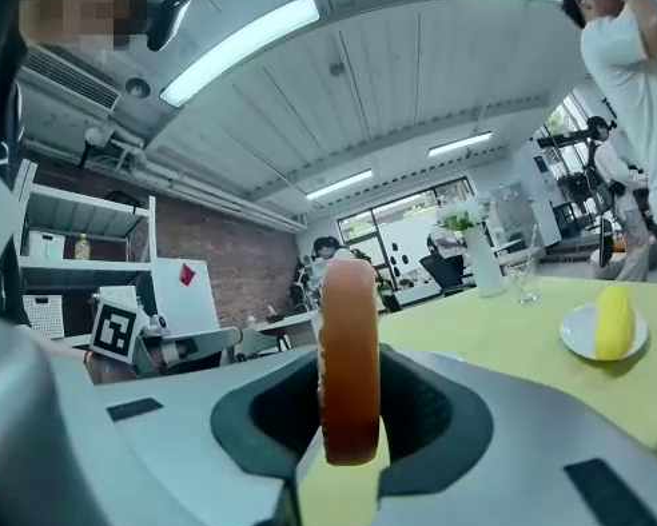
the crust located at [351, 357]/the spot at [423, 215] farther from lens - The spot at [423, 215]
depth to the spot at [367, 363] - 8 centimetres
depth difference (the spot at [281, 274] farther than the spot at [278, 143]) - 178 centimetres
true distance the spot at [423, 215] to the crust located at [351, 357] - 508 centimetres
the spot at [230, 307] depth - 281 centimetres
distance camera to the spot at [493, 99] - 193 centimetres
